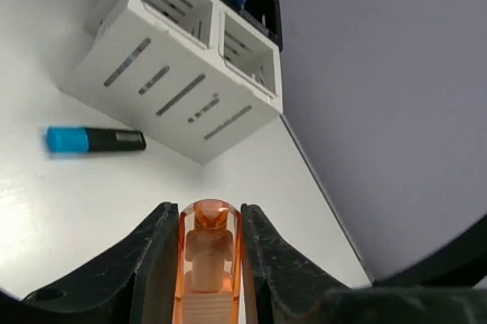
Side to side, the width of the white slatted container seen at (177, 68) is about two hundred twenty-four millimetres.
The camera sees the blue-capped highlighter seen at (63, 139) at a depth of three hundred ninety-one millimetres.
